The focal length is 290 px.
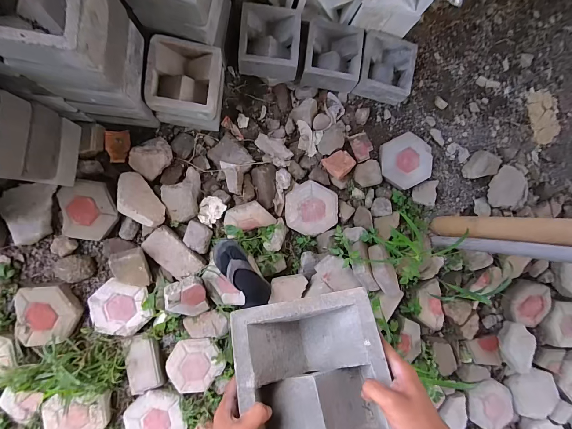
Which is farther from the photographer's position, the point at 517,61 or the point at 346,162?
the point at 517,61

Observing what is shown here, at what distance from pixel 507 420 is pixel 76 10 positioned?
199.8 centimetres

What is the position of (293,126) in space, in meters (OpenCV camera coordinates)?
(0.027, -0.341, 1.117)

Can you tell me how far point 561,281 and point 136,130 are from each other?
1880 millimetres

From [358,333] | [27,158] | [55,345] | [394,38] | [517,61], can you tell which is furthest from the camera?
[517,61]

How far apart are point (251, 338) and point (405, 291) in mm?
960

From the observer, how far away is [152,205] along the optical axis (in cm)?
95.9

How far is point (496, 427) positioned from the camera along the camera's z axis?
1.232 metres

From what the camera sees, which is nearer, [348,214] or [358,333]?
[358,333]

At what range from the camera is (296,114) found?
1.109 metres

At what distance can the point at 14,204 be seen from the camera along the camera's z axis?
0.941 meters

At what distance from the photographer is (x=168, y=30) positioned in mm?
834

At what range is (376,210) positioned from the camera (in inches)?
44.21

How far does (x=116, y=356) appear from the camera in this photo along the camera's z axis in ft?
3.281

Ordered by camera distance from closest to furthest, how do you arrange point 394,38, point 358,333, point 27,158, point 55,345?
point 358,333, point 27,158, point 55,345, point 394,38

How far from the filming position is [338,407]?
0.384m

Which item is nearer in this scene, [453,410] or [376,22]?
[376,22]

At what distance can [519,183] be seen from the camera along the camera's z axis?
3.891 feet

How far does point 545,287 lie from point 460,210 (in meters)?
0.514

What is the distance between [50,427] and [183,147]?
1.055 metres

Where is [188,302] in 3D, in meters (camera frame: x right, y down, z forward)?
(-0.342, 0.308, 1.006)

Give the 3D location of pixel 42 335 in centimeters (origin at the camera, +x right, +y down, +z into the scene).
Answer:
(-79.4, 39.3, 93.5)

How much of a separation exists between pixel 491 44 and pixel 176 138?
1.320 m
